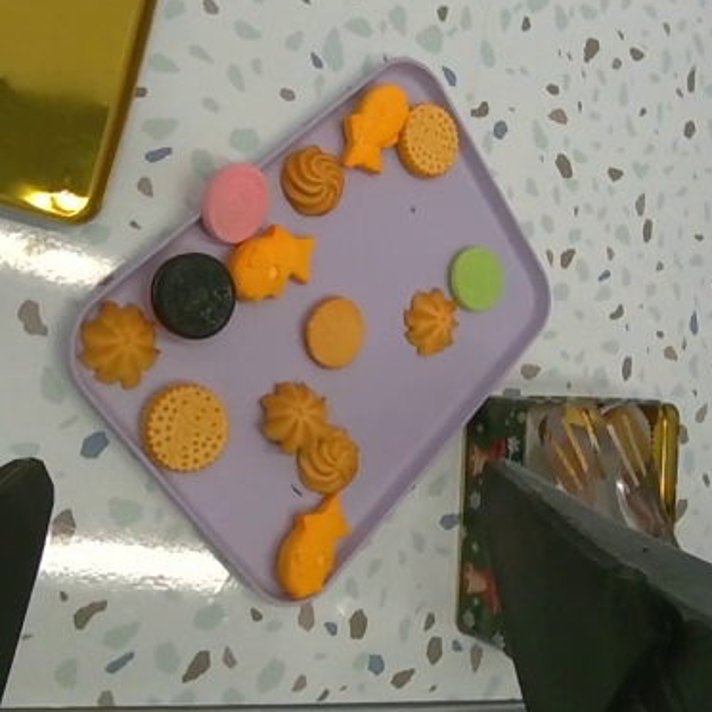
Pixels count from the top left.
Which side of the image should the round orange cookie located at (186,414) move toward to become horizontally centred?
right
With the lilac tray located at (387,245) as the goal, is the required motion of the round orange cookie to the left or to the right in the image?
right
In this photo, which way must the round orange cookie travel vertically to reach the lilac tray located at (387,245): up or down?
up
